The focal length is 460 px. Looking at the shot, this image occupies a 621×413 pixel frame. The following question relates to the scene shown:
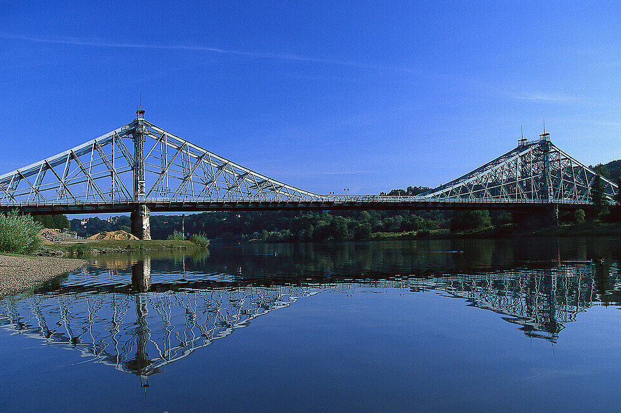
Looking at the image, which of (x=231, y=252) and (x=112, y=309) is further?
(x=231, y=252)

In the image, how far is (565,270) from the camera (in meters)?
22.6

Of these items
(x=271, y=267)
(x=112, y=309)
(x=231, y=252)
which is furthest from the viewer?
(x=231, y=252)

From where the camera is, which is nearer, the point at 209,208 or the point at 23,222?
the point at 23,222

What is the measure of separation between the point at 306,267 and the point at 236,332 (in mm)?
20644

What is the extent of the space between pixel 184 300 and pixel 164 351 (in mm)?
7010

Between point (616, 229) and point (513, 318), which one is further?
point (616, 229)

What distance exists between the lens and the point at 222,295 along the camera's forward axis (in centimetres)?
1678

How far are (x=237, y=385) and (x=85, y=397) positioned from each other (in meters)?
2.11

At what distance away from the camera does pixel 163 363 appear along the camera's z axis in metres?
7.91

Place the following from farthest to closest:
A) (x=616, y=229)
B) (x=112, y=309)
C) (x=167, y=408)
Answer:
(x=616, y=229), (x=112, y=309), (x=167, y=408)

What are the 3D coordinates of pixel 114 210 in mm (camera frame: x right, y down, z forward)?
(-33461, 651, 78050)

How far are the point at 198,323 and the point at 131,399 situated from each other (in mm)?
5108

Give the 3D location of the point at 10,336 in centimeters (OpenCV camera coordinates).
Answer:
(-658, 286, 999)

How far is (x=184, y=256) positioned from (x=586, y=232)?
67784 mm

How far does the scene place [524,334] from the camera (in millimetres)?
9533

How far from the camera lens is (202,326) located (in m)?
11.0

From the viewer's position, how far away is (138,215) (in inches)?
3070

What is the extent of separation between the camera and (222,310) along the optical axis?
43.8ft

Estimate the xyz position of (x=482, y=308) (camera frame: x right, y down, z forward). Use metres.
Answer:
(4.80, 2.86, 12.80)

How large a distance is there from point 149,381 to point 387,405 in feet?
12.0

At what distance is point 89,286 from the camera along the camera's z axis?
65.8 feet

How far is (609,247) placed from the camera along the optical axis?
42.8 m
